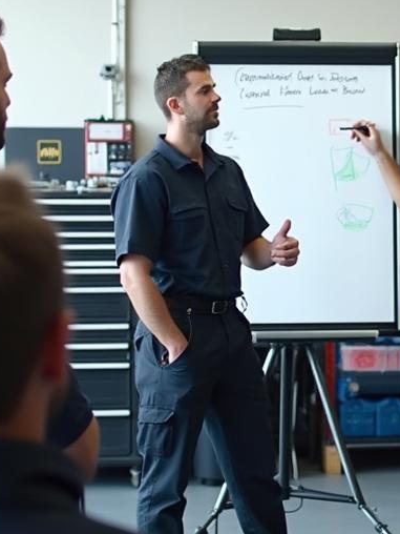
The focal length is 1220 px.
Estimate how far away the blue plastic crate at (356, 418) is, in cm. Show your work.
Opposite edges: (358, 397), (358, 439)
Real size ~ 23.3 cm
Size in pixels = 439 - 397 = 42 px
Depth = focal length * real size / size in pixels = 1220 * 23.3 / 42 = 676.8 cm
